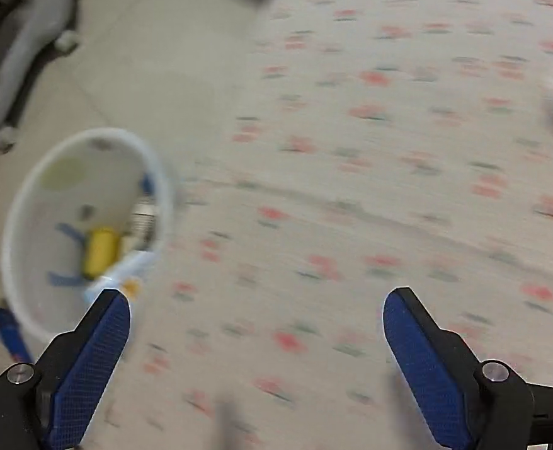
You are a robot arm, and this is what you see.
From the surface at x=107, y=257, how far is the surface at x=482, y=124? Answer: 35.2 cm
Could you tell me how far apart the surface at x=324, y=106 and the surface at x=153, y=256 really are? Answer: 14.5 cm
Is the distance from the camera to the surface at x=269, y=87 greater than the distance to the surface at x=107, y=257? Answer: No
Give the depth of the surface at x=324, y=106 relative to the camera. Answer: 22.7 cm
